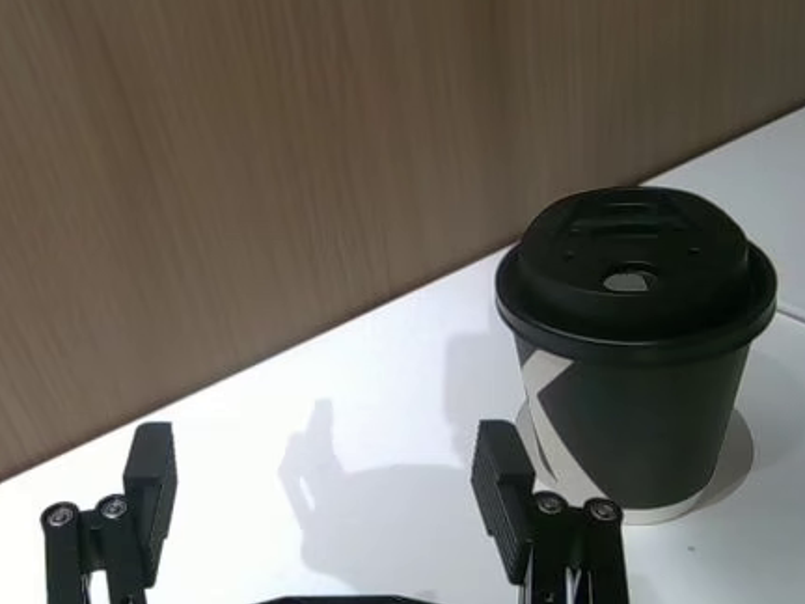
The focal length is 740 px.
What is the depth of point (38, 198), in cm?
34.3
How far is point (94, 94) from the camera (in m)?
0.336
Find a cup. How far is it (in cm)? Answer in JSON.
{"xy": [634, 384], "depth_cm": 23.0}
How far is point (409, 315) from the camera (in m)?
0.437
